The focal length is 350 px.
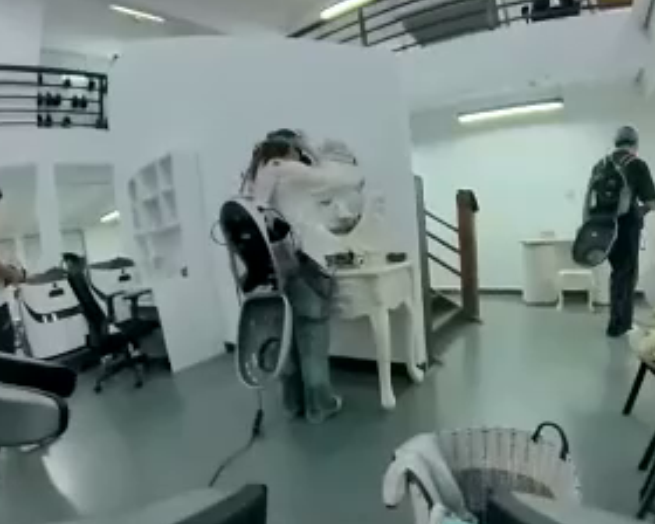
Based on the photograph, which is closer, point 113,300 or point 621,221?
point 621,221

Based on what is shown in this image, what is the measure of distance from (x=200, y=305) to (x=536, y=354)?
2.714m

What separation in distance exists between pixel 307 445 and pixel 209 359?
177.7 cm

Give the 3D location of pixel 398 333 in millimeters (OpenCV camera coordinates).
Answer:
(415, 415, 2004)

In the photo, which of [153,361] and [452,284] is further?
[452,284]

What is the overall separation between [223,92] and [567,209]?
12.043ft

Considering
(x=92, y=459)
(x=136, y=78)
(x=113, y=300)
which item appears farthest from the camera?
(x=136, y=78)

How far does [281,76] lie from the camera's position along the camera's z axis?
2361 millimetres

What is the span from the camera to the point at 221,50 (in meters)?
2.692

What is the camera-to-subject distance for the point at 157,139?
10.629 feet

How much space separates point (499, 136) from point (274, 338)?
3784 mm

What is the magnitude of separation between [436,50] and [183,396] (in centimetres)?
382.0

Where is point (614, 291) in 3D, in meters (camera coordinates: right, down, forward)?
(2.213, 0.163, 2.215)

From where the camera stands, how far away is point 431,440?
0.787m

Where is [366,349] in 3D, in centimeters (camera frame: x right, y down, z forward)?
(24.5, 56.7, 222.5)

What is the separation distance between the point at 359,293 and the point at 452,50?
2905 millimetres

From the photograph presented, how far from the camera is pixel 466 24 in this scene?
3.122 m

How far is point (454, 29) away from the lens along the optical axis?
3.209 metres

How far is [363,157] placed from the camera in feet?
6.879

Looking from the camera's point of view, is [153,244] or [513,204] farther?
[513,204]

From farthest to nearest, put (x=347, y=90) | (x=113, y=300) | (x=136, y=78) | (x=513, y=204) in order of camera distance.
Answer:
(x=513, y=204), (x=136, y=78), (x=113, y=300), (x=347, y=90)

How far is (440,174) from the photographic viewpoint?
14.307 ft

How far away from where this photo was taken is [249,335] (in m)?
1.557
